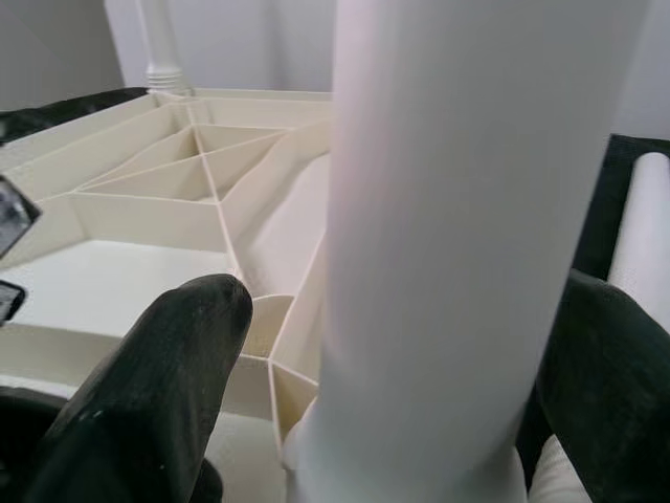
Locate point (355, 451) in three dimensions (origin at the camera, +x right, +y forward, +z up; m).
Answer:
(0.004, 0.071, -0.036)

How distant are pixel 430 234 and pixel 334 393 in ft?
0.109

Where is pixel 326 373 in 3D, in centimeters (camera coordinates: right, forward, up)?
(-0.1, 7.3, -2.3)

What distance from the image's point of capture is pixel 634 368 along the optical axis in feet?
0.200

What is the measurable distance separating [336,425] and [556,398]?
37 mm

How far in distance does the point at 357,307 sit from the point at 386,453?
26mm

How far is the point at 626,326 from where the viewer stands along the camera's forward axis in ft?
0.214

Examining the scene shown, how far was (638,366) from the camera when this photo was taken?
0.061 m

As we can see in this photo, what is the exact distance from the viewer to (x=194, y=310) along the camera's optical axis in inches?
2.92

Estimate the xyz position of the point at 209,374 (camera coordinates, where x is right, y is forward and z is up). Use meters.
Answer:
(-0.022, 0.074, -0.023)

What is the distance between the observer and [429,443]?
0.068 m

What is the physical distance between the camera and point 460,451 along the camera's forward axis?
0.069m

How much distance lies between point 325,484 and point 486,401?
33 millimetres

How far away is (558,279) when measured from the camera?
0.211 feet

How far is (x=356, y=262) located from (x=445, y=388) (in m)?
0.024

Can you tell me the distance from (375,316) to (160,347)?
0.033 meters

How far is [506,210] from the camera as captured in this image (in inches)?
2.19

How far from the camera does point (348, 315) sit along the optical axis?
0.212ft
